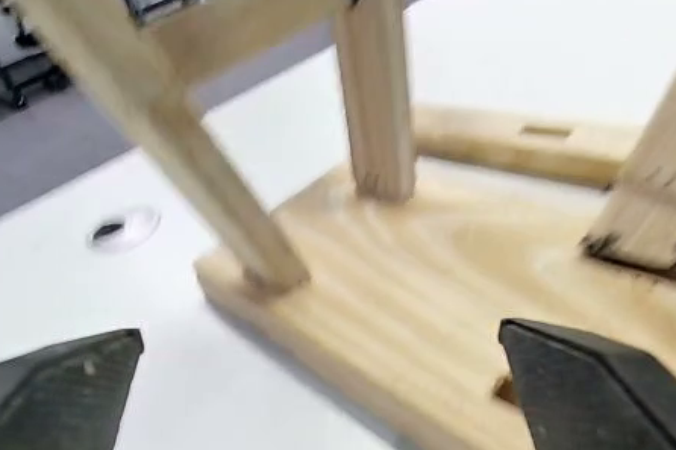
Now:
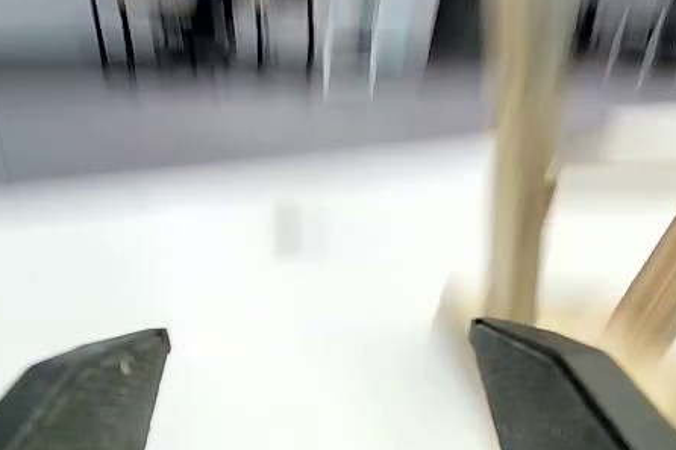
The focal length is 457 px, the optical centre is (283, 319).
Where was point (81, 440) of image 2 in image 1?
on the gripper
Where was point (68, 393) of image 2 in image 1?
on the gripper
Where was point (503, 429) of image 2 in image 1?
on the gripper
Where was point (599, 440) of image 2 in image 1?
on the gripper
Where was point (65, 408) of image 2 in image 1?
on the gripper
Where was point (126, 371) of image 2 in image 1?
on the gripper
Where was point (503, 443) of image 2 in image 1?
on the gripper
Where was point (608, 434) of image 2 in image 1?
on the gripper
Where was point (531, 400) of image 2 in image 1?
on the gripper
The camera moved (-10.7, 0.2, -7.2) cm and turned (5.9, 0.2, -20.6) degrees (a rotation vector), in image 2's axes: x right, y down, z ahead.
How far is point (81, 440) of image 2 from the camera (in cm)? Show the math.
In image 1: it moves with the camera, so can't triangulate
Depth by eye ≈ 6.8 cm
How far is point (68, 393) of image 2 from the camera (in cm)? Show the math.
In image 1: it moves with the camera, so can't triangulate
Depth by eye ≈ 6.5 cm
